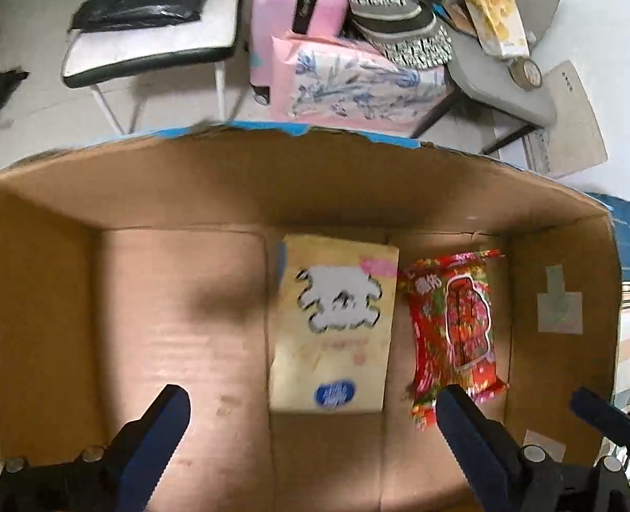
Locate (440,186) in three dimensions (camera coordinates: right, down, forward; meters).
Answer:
(0.058, -0.033, 0.139)

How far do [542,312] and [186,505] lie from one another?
12.04 inches

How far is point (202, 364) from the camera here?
182 millimetres

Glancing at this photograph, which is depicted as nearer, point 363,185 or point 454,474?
point 363,185

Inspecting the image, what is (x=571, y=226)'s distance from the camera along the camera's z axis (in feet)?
0.568

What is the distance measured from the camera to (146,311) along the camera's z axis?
0.179 meters

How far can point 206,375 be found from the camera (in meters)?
0.182

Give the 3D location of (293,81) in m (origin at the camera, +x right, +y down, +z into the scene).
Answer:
(-0.054, -0.464, 0.749)

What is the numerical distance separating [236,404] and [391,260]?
0.130 m

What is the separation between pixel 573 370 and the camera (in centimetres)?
16.1

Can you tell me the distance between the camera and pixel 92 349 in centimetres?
16.7

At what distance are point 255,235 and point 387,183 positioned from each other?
0.095 metres

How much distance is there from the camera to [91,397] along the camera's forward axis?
15.4 cm

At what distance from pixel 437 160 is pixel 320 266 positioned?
78mm

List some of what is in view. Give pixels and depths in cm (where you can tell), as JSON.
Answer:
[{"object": "open cardboard box", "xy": [39, 281], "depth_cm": 11.7}, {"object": "floral pink pack", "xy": [356, 83], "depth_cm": 77.2}, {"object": "beige tissue pack", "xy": [331, 327], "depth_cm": 15.7}, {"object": "pink suitcase", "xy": [294, 5]}, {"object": "red snack packet", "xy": [456, 327], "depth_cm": 18.4}]

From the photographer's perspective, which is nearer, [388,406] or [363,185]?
[363,185]

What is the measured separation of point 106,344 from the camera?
170 mm
